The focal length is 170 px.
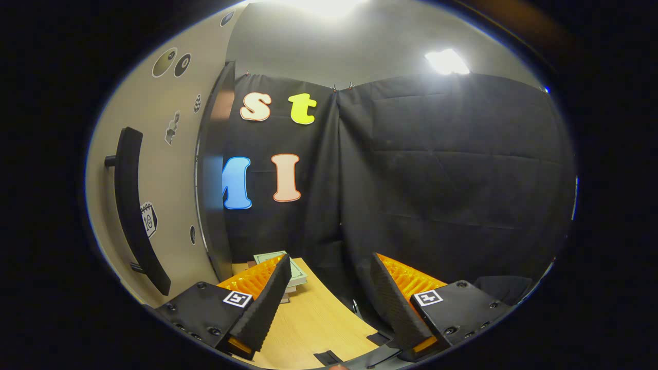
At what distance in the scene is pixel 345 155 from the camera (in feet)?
2.950

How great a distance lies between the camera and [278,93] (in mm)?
787

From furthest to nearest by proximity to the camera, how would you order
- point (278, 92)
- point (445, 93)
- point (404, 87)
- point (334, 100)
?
point (334, 100), point (278, 92), point (404, 87), point (445, 93)

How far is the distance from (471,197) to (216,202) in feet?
2.991

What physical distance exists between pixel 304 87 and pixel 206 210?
995mm

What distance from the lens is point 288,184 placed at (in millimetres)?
853

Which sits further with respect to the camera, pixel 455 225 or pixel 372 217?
pixel 372 217

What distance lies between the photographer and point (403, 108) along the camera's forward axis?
66.3cm

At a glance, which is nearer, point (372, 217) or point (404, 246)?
point (404, 246)

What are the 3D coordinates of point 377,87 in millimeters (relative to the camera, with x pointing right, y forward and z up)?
(275, 754, 668)

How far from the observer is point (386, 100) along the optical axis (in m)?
0.720

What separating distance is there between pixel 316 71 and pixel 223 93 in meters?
0.918

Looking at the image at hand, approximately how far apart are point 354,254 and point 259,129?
0.915m

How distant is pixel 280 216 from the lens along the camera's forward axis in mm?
840

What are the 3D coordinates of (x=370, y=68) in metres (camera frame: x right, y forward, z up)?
(0.336, 0.991, 1.137)

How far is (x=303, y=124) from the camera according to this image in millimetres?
882

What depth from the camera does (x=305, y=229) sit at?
0.925 metres

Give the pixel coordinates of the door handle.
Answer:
(134, 205)
